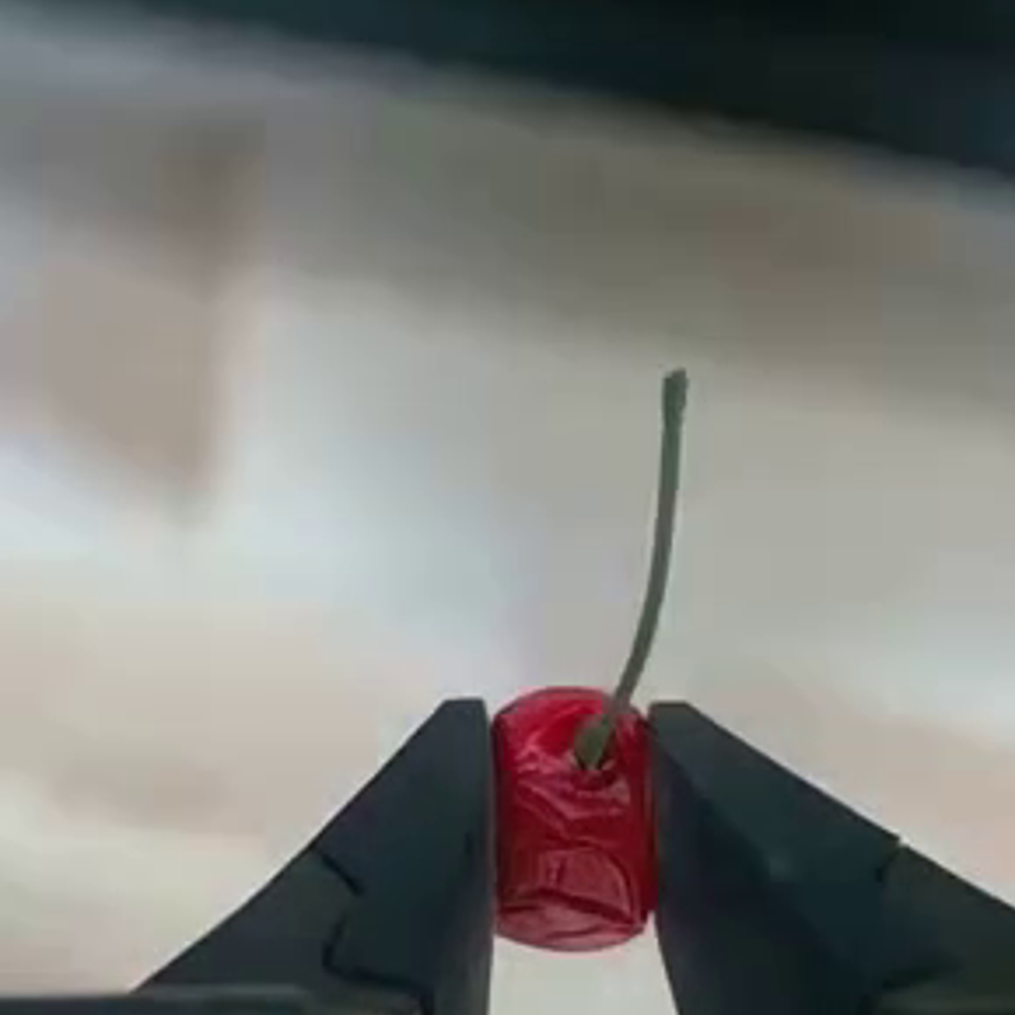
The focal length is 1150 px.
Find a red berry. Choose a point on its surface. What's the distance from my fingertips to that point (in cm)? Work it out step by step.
Where the fingertips would meet: at (595, 754), depth ~ 10.9 cm
Red berry: at (579, 890), depth ~ 10.1 cm
Forward = object depth - fingertip depth = 10.1 - 10.9 = -0.8 cm
Right of the fingertips ~ -0.2 cm
Down from the fingertips ~ 1.1 cm
Straight-line distance = sqrt(forward**2 + right**2 + down**2) = sqrt((-0.8)**2 + (-0.2)**2 + 1.1**2) = 1.4 cm
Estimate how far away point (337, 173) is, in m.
0.109
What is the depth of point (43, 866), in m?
0.153
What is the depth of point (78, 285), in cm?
11.8
